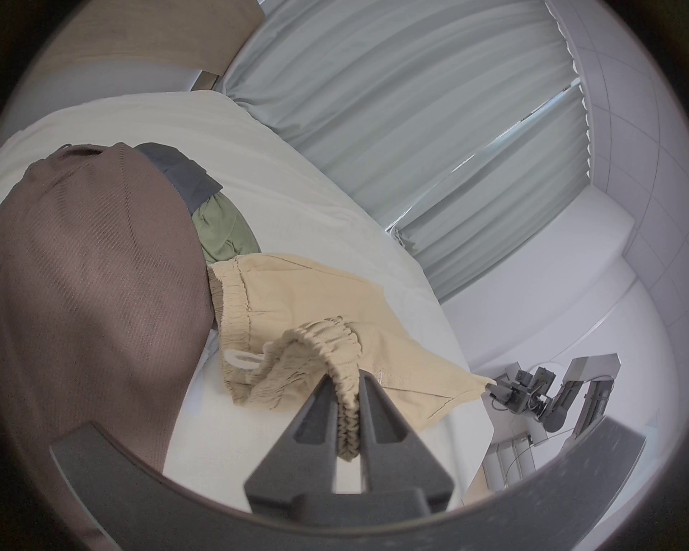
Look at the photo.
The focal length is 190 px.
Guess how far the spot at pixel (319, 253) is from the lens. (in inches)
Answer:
About 16.7 in
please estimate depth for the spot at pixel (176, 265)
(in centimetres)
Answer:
About 14.2 cm
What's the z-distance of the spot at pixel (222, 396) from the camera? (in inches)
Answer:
About 5.4 in
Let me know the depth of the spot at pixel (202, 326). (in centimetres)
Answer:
About 14.7 cm
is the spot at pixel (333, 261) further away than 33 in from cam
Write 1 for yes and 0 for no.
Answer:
0
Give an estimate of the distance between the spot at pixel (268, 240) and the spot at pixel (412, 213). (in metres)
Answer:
About 1.273 m
